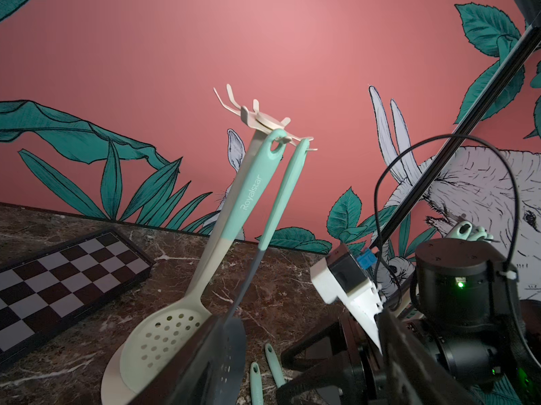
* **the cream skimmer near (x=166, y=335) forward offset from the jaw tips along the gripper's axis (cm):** 11.1
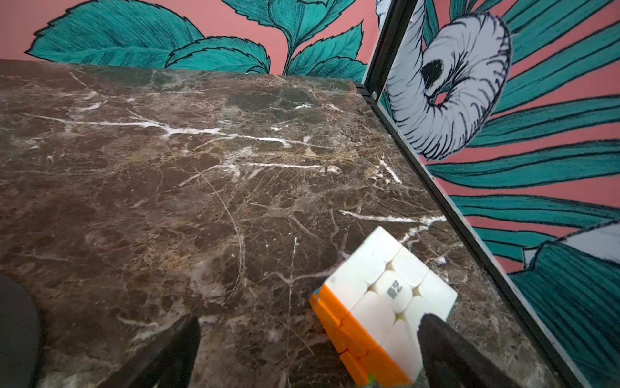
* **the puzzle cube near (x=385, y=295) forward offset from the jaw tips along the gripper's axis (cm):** 2.0
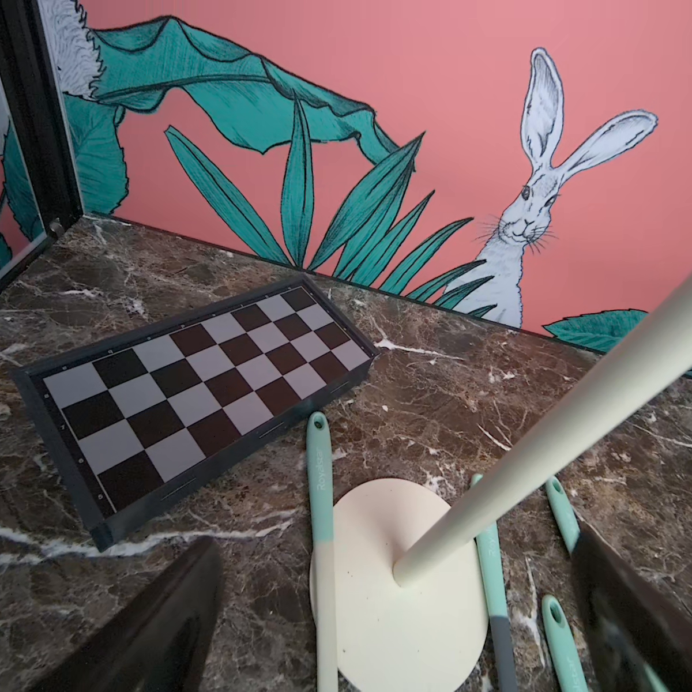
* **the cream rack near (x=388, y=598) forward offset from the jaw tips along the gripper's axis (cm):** 10.4
